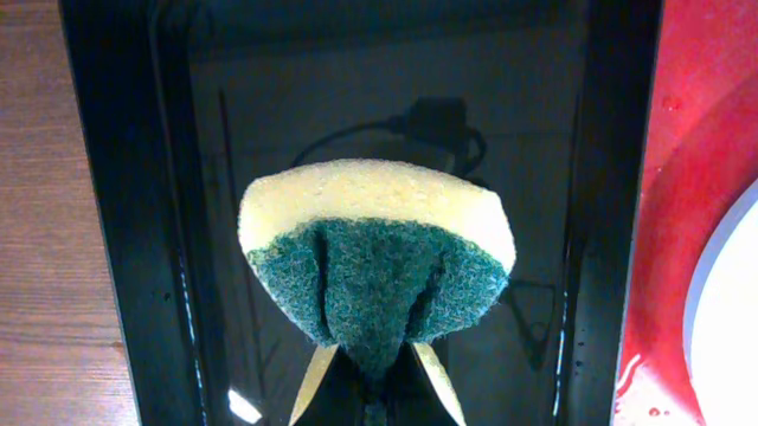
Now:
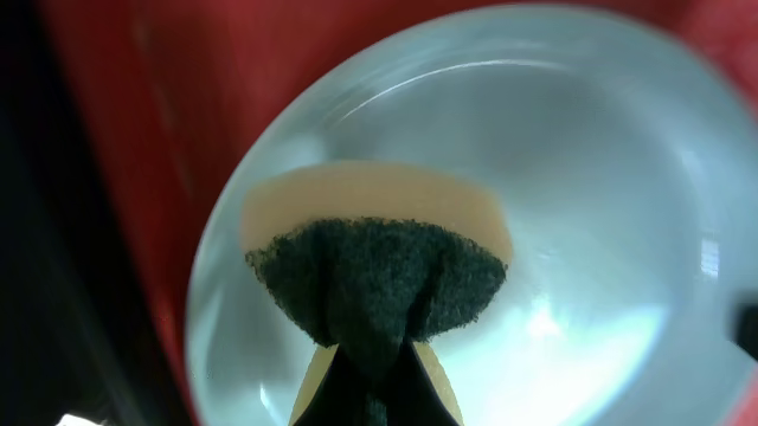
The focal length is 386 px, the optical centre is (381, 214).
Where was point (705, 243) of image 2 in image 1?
out of view
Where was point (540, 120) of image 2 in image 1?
out of view
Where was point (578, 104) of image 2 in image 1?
out of view
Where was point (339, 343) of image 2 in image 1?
on the gripper
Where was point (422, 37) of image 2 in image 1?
out of view
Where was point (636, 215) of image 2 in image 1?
out of view
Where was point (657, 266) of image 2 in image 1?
out of view
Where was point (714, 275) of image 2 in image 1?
out of view
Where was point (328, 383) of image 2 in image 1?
on the gripper
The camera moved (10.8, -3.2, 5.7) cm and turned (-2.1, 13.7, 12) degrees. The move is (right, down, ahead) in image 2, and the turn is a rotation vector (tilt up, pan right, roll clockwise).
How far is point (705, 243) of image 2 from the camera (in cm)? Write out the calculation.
In image 1: out of view, so can't triangulate
Depth by eye ≈ 14.2 cm
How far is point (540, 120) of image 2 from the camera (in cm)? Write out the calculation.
In image 1: out of view, so can't triangulate
Depth by eye ≈ 12.1 cm
